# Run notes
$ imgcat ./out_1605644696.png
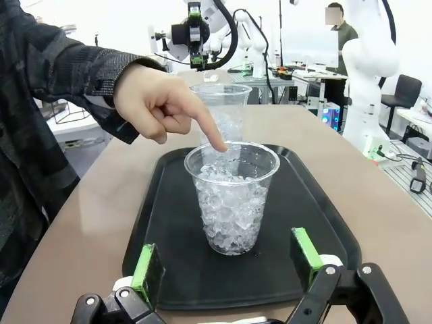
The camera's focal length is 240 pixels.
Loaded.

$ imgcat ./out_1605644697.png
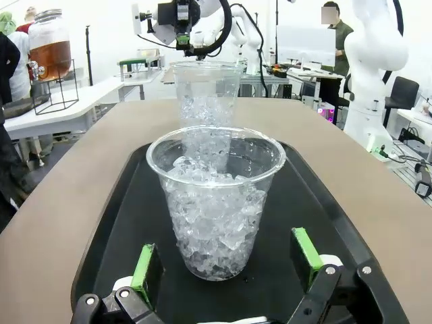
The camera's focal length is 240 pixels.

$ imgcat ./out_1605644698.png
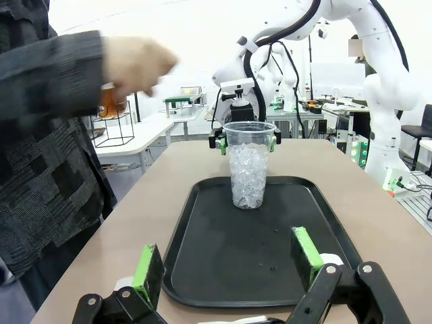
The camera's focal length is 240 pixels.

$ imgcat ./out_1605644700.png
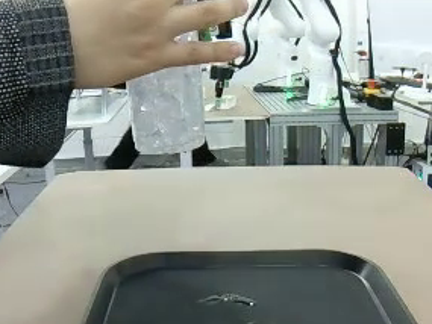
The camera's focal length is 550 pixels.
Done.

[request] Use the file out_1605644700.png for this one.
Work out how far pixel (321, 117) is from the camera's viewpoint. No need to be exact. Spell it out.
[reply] two thousand two hundred seventy-nine millimetres
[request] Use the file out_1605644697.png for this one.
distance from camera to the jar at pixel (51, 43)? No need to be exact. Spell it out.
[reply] six hundred eight millimetres
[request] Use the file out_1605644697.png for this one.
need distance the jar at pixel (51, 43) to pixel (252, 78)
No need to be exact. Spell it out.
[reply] one thousand seven hundred thirty-seven millimetres
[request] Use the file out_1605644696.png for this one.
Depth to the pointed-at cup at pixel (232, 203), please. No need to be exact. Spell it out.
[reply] two hundred nineteen millimetres
